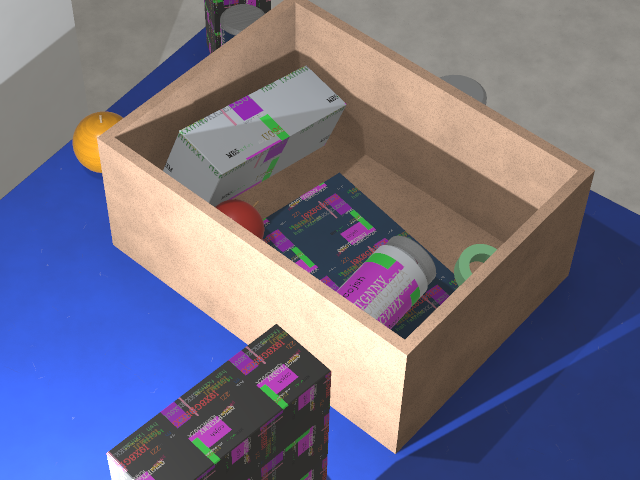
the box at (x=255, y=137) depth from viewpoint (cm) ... 147
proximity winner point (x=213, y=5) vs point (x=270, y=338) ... point (x=270, y=338)
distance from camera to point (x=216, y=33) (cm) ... 165
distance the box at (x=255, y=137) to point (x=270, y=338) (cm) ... 45
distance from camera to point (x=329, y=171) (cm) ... 161
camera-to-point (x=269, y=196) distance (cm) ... 158
